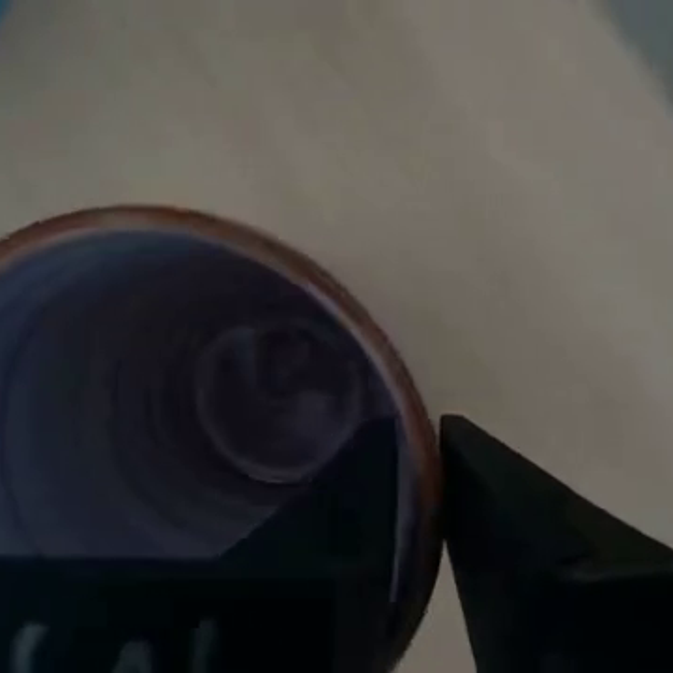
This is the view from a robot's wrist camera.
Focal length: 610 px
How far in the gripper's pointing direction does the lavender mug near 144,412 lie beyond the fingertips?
About 3.5 cm.

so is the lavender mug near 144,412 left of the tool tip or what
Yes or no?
Yes.

